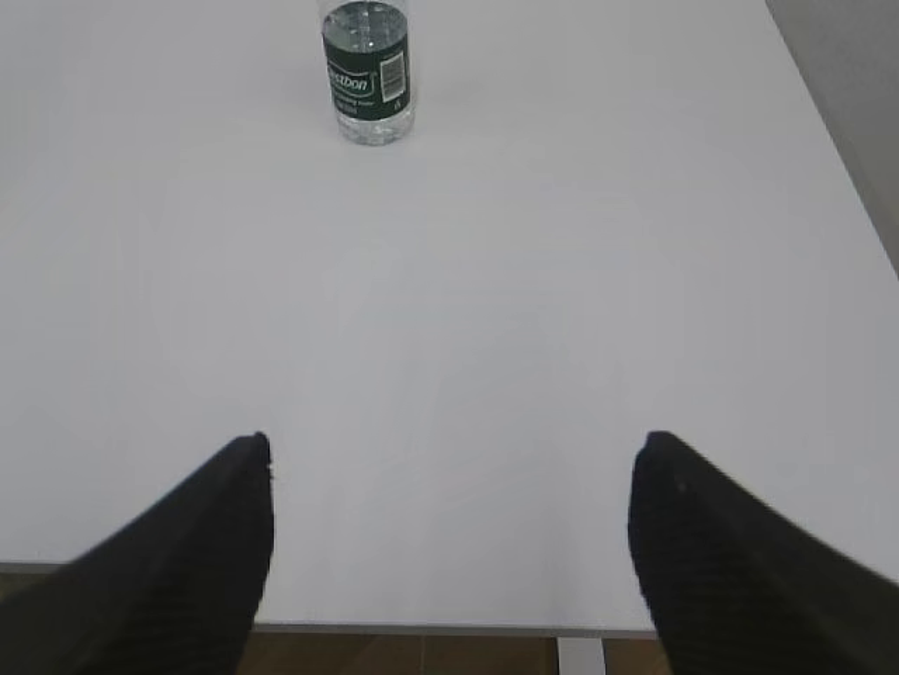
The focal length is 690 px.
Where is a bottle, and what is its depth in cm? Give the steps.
Pixel: (367, 34)
Opposite edges: (329, 74), (409, 68)
Apparent size = √((409 - 329)² + (74 - 68)²) = 80 px
Actual size ≈ 5.4 cm
Depth = focal length × actual size / apparent size = 690 × 5.4 / 80 = 46.6 cm
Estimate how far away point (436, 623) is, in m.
0.315
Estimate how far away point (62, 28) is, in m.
0.600
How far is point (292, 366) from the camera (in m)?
0.397
